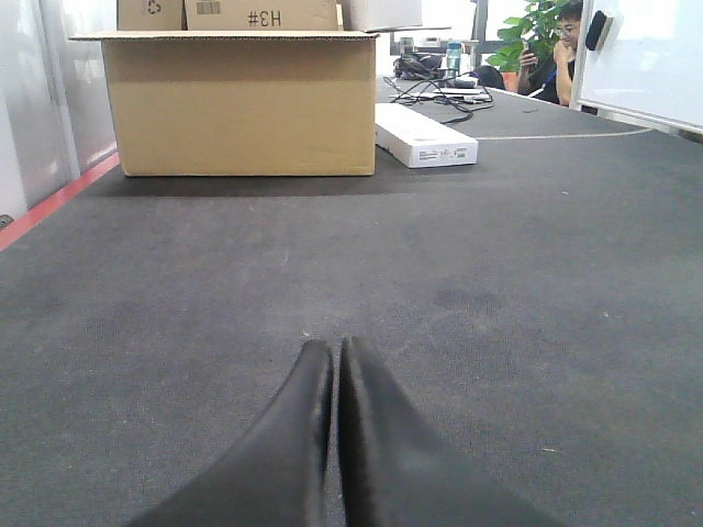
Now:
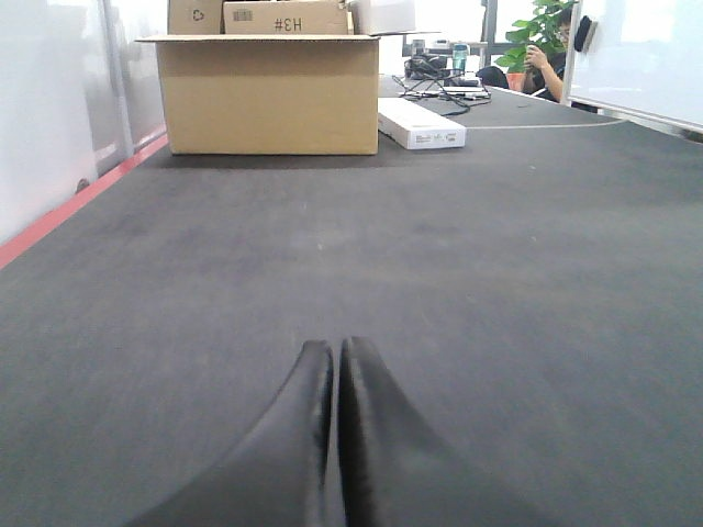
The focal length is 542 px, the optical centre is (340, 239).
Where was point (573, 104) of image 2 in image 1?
[583, 108]
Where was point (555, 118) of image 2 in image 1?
[569, 125]
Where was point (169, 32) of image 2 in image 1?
[119, 28]
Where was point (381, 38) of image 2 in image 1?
[379, 36]
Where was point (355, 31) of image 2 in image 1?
[345, 26]
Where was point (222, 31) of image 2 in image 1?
[184, 26]
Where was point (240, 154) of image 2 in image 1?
[208, 175]
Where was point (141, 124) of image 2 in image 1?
[91, 137]
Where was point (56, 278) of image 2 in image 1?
out of view
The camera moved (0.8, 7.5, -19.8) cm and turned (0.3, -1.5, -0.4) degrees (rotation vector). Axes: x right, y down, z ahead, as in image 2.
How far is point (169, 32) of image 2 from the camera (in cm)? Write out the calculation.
In image 1: (119, 28)
Lens distortion: small
With the camera's turn undone = (119, 28) rotated by (-0.3, 1.5, 0.4) degrees = (137, 32)
Disparity in x = 137 − 169 = -32 px
Pixels from centre = 137 − 340 = -203 px
Depth = (focal length × move right − pixels from centre × move ahead) / disparity = (542 × 0.8 − (-203) × (-19.8)) / (-32) = (433.6 − 4019.4) / (-32) = -3585.8 / (-32) = 112.1 cm
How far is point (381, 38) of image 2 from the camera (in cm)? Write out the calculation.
In image 1: (379, 36)
Lens distortion: small
With the camera's turn undone = (379, 36) rotated by (-0.3, 1.5, 0.4) degrees = (395, 39)
Disparity in x = 395 − 381 = 14 px
Pixels from centre = 395 − 340 = 55 px
Depth = (focal length × move right − pixels from centre × move ahead) / disparity = (542 × 0.8 − 55 × (-19.8)) / 14 = (433.6 − (-1089)) / 14 = 1522.6 / 14 = 108.8 cm
